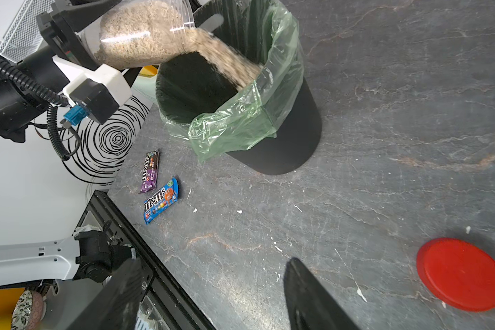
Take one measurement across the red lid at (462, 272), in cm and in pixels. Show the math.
Real span ≈ 6.7 cm
Edges: (447, 303), (475, 246)
Apparent span = sqrt((475 - 447)^2 + (303 - 246)^2) = 64 px
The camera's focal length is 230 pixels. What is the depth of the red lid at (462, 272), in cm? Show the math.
Depth = focal length * real span / apparent span = 230 * 6.7 / 64 = 24.1 cm
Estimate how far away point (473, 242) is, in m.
0.281
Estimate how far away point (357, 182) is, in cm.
37.2
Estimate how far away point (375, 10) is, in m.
0.456
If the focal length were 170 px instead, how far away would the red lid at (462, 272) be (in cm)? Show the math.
Depth = focal length * real span / apparent span = 170 * 6.7 / 64 = 17.8 cm
